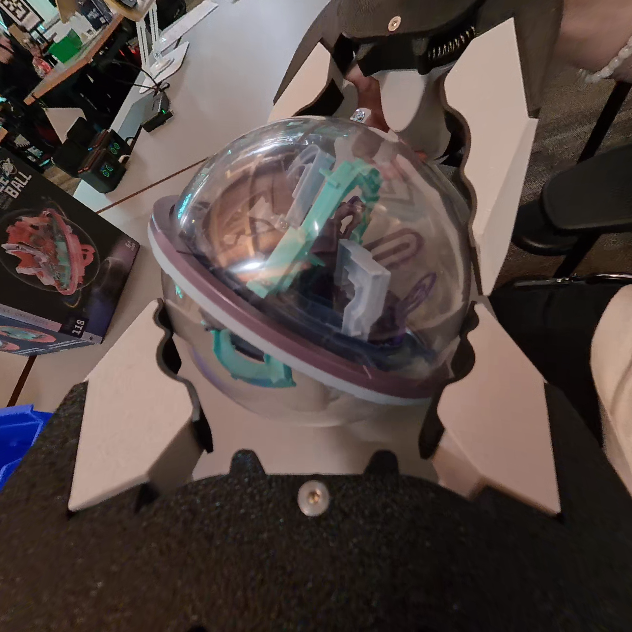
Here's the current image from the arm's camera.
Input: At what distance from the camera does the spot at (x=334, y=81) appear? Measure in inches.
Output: 5.6 in.
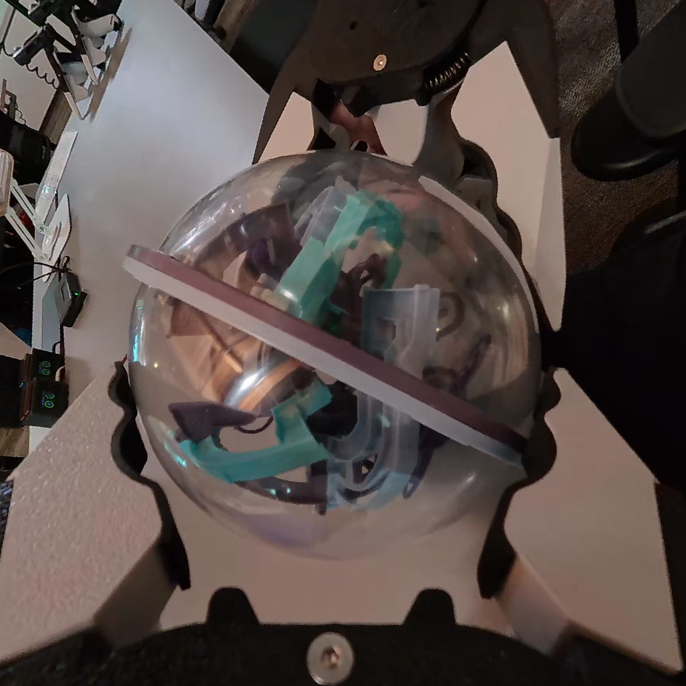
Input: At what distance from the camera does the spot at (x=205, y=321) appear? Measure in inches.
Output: 4.1 in.
